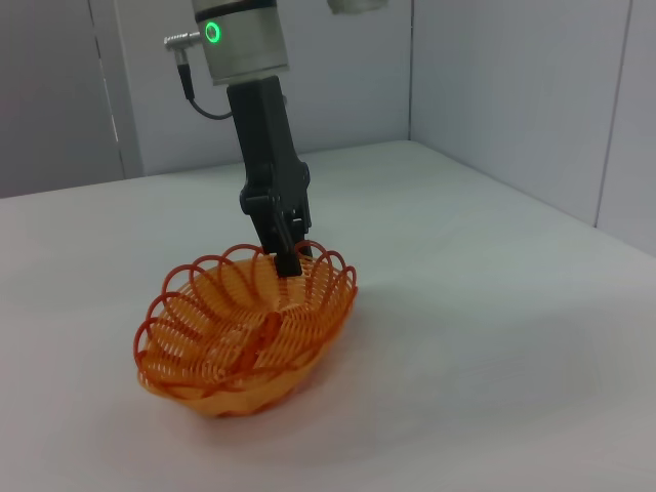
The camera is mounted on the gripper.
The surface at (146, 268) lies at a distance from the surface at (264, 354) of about 0.202 m.
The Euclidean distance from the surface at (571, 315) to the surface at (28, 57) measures 1.025 m.
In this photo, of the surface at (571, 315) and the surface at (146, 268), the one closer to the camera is the surface at (571, 315).
